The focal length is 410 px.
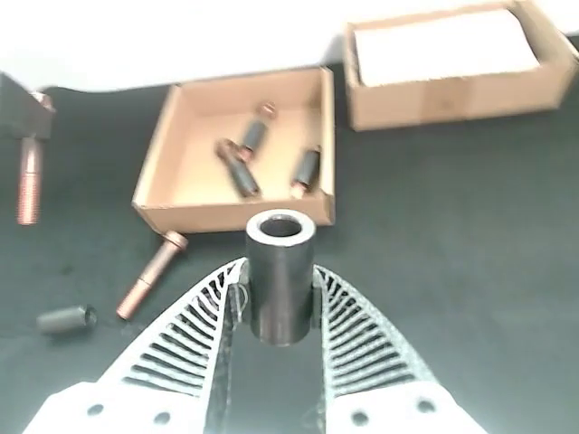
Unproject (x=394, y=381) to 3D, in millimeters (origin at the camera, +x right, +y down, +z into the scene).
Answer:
(22, 35, 85)

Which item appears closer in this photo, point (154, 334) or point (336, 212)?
point (154, 334)

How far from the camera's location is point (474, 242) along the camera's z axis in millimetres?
314

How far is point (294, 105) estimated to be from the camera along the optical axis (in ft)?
1.369

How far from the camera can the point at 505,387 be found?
251 millimetres

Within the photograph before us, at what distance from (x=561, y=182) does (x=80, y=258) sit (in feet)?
1.322

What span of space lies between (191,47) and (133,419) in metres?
0.442

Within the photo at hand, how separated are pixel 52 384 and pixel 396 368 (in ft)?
0.949

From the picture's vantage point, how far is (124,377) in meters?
0.084

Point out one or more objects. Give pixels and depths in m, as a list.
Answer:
- box [227,216]: 0.323 m
- dark sleeve [281,289]: 0.119 m
- loose sleeve [66,318]: 0.301 m

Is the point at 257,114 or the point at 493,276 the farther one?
the point at 257,114

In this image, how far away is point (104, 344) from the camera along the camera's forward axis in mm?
304

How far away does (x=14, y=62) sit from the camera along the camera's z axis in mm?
467

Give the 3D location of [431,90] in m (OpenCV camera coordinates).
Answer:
(0.126, -0.104, 0.358)

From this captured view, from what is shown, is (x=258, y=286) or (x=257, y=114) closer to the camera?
(x=258, y=286)

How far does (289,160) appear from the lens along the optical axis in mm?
380

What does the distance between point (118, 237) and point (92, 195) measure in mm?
64

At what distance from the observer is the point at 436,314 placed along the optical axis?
285mm
